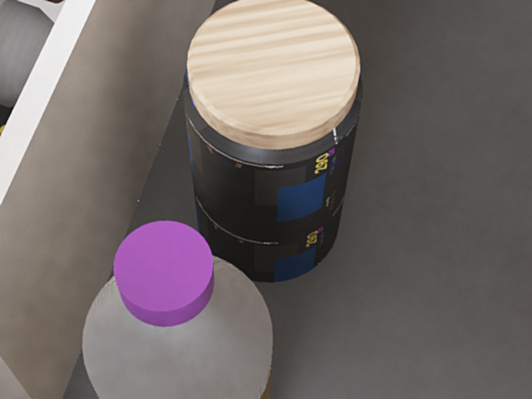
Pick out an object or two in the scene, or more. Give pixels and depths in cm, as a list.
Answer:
- bottle (177, 323): 28.8 cm

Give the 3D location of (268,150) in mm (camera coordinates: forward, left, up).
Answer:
(389, -1, 20)

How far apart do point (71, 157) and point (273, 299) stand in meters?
0.152

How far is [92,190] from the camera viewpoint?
440 millimetres

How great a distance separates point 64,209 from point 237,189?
0.076 m

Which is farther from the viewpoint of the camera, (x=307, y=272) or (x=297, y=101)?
(x=307, y=272)

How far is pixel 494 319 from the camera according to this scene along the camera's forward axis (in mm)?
499

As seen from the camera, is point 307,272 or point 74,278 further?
point 307,272

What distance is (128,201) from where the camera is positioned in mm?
509

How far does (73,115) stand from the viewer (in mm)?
389

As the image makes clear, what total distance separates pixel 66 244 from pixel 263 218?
0.090 m

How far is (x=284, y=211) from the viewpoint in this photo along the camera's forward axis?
42.9cm

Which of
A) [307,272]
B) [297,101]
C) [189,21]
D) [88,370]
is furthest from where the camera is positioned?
[189,21]

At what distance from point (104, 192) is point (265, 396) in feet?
0.484

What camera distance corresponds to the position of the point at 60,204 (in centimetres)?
40.0

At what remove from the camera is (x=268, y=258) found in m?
0.473

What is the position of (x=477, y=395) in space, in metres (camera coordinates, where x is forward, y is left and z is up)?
(0.480, -0.108, -0.100)

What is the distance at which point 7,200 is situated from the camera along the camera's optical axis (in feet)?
1.122
